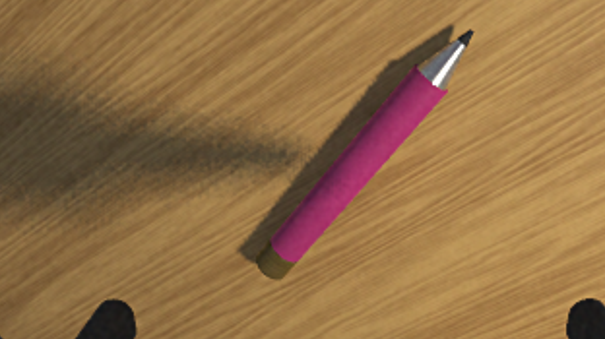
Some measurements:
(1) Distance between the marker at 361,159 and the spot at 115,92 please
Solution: 109 millimeters
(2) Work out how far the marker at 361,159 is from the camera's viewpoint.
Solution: 196 millimeters
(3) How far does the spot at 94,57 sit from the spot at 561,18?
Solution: 182 millimeters
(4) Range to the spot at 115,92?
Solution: 227 millimeters
